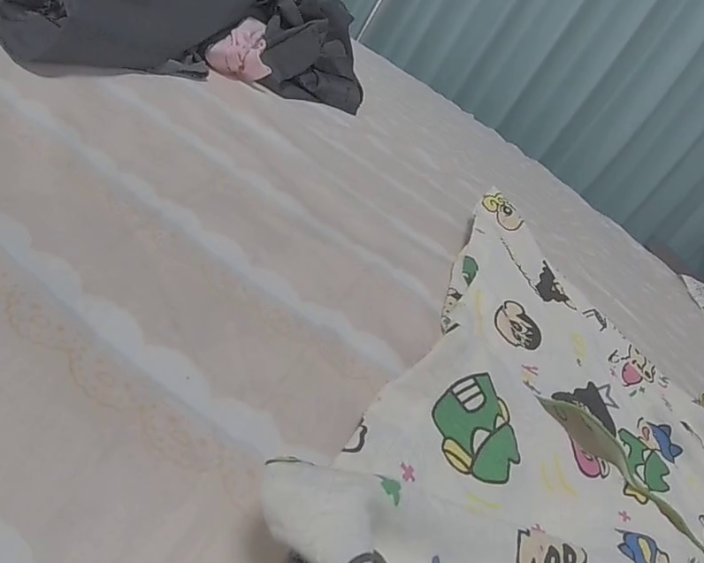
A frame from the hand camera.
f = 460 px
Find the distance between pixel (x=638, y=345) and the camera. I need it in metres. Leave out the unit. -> 0.460
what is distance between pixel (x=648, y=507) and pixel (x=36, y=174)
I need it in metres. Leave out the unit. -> 0.358
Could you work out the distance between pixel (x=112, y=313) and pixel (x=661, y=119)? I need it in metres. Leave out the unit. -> 1.757
